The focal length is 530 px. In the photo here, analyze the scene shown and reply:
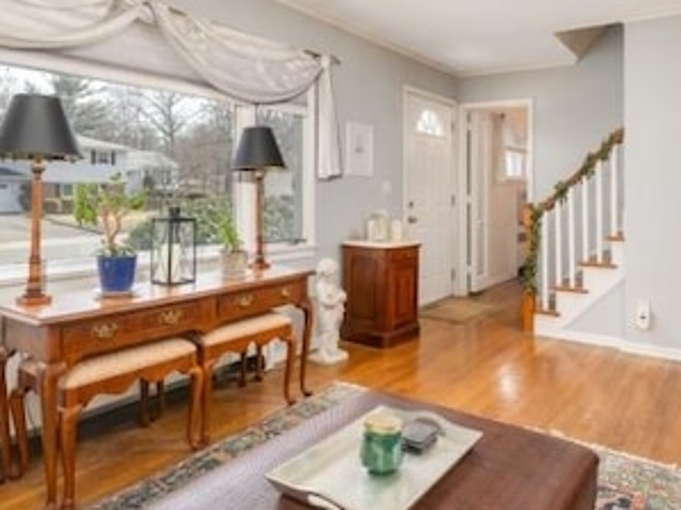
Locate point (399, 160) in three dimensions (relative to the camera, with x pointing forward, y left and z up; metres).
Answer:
(4.85, -0.61, 0.89)

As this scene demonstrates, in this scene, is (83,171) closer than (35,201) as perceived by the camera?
No

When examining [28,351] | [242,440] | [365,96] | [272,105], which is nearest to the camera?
[28,351]

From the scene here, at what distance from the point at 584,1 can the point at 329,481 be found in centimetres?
357

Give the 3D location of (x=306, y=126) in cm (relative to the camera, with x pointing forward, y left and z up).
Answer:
(402, 21, 99)

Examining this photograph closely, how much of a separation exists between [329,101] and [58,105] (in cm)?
210

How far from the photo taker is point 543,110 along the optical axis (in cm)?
518

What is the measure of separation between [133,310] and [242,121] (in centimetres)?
168

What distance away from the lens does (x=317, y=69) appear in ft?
12.7

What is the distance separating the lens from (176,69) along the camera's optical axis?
314 cm

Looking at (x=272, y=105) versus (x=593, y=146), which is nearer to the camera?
(x=272, y=105)

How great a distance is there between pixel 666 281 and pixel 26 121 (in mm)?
3963

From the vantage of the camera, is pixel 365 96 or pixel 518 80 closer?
pixel 365 96

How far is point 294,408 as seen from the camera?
3.05 m

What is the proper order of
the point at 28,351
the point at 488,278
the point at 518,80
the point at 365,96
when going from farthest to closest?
1. the point at 488,278
2. the point at 518,80
3. the point at 365,96
4. the point at 28,351

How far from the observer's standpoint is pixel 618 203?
4.10 m

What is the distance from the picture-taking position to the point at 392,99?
4728 mm

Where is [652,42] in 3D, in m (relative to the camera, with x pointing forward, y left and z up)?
(3.55, -2.33, 1.58)

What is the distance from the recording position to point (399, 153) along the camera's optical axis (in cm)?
484

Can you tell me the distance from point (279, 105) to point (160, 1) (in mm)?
1014

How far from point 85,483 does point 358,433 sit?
4.52 ft

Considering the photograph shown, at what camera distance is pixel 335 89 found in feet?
13.7

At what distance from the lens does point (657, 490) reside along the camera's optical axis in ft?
6.56
